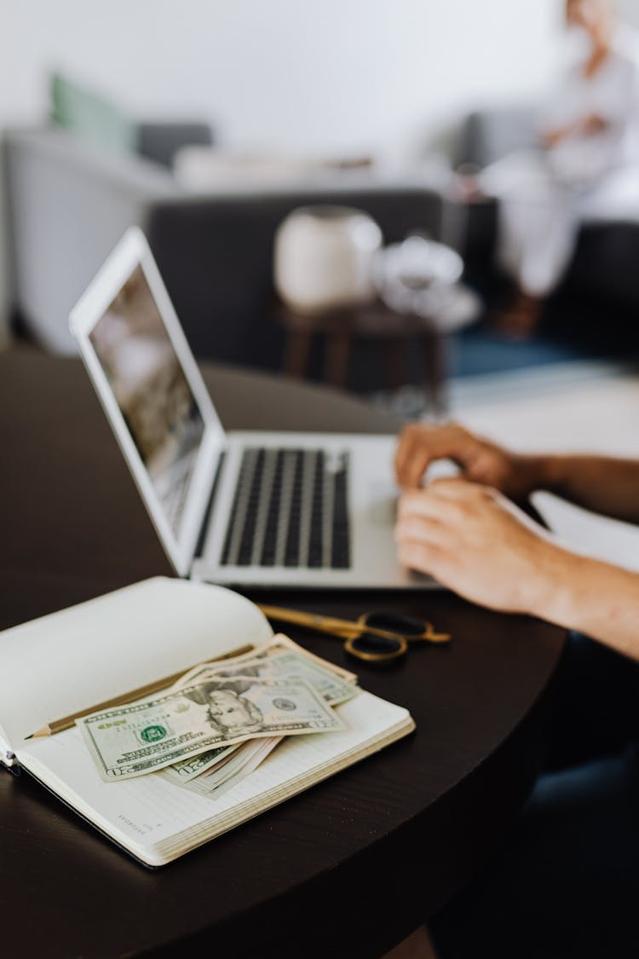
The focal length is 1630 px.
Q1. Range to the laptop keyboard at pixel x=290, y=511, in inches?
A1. Approximately 50.6 inches

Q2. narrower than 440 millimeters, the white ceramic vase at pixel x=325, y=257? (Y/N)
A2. Y

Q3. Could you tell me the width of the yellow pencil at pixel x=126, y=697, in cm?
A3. Approximately 0.6 centimeters

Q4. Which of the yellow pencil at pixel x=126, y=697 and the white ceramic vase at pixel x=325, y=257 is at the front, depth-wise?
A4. The yellow pencil

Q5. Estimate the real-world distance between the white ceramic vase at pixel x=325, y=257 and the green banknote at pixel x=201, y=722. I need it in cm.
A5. Approximately 183.3 centimeters

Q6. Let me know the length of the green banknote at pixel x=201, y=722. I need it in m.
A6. Approximately 0.142 meters

